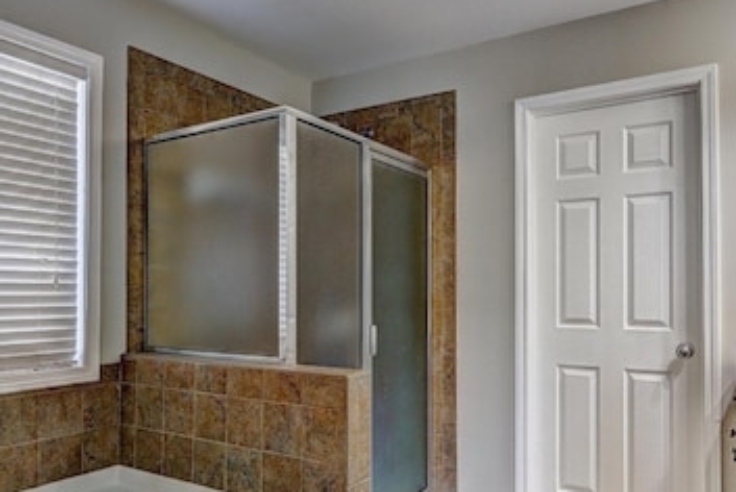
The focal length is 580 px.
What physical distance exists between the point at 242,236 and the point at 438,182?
1.23 meters

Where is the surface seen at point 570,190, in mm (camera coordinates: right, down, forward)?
(937, -248, 2770)

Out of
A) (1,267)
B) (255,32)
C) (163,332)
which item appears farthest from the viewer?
(255,32)

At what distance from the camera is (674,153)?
2.55 metres

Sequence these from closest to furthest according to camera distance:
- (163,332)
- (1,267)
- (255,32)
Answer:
(1,267) → (163,332) → (255,32)

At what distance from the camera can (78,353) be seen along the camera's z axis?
7.11ft

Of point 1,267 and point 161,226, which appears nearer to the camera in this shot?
point 1,267

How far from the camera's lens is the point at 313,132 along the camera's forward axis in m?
2.25

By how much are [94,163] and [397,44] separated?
1.56m

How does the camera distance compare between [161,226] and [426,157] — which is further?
[426,157]

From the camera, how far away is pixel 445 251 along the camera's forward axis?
300 centimetres

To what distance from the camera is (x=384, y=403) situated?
265cm

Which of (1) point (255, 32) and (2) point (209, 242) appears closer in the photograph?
(2) point (209, 242)

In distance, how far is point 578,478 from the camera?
2.67 m

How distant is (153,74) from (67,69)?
1.27ft

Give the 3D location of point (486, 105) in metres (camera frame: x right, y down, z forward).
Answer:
(0.58, -0.68, 2.94)

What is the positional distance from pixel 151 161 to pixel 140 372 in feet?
2.84

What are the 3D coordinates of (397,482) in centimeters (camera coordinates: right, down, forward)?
(13, 112, 268)

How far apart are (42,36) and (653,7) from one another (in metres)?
2.42

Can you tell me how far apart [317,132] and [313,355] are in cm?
87

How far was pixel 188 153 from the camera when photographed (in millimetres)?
2327

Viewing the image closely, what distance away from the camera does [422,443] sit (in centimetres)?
289

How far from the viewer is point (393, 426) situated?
2681mm
